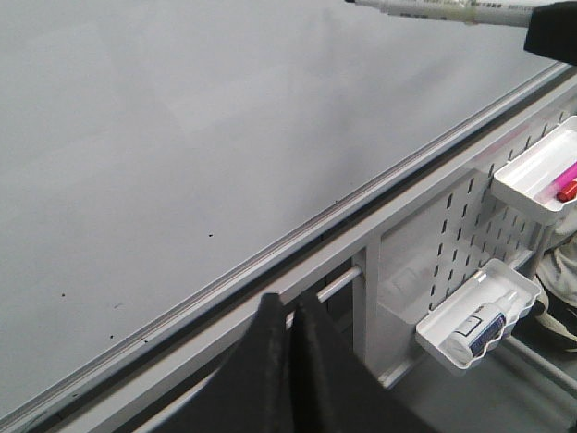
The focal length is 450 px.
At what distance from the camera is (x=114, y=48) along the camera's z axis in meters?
0.198

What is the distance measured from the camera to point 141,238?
0.860 feet

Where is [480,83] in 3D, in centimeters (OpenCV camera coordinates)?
(17.9, -12.4, 42.2)

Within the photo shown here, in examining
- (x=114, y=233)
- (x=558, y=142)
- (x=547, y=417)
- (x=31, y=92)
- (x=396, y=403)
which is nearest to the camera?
(x=396, y=403)

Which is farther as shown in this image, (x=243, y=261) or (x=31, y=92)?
(x=243, y=261)

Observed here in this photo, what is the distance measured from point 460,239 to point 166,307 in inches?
17.38

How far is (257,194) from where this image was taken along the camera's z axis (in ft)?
0.999

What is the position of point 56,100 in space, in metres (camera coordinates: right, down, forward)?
(-0.099, -0.050, 0.195)

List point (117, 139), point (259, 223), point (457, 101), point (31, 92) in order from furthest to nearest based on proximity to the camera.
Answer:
point (457, 101) > point (259, 223) > point (117, 139) > point (31, 92)

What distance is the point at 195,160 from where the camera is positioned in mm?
257

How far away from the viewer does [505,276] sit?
0.733 m

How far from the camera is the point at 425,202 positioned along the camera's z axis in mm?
466

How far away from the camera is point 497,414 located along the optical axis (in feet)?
3.436

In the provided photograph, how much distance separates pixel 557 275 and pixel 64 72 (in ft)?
3.565

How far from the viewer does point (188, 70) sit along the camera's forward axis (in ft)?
0.741

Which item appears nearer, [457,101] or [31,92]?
[31,92]

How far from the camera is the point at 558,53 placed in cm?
21.1

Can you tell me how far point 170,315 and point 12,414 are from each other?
10.2cm

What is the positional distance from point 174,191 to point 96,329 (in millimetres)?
97

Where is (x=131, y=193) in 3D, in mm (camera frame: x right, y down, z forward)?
(-83, -12, 243)

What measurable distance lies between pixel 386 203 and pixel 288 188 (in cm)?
15.1

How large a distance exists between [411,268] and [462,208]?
9.9cm

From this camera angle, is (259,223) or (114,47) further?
(259,223)
